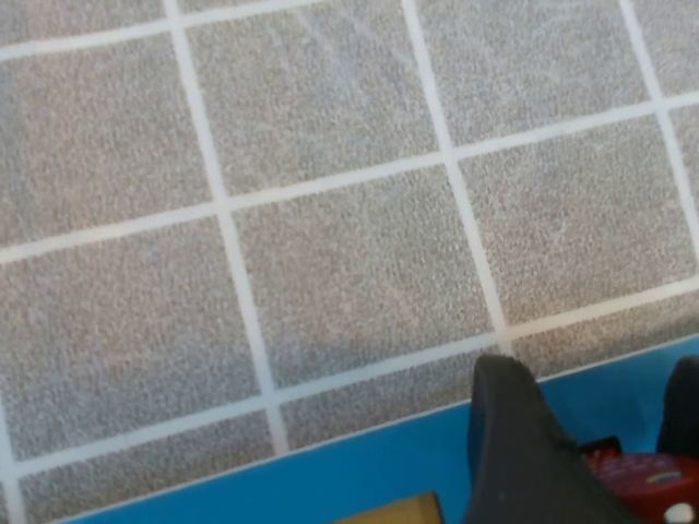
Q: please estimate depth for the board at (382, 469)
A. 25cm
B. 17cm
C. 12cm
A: C.
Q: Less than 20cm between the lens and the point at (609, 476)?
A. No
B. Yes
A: B.
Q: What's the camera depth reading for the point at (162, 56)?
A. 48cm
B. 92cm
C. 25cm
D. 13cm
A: D.
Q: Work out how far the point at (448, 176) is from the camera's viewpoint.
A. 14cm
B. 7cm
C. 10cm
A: A.
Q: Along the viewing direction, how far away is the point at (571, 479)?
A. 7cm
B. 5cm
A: A.
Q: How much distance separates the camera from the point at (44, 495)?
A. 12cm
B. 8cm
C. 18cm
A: A.
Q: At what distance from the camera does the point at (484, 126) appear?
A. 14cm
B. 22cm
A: A.
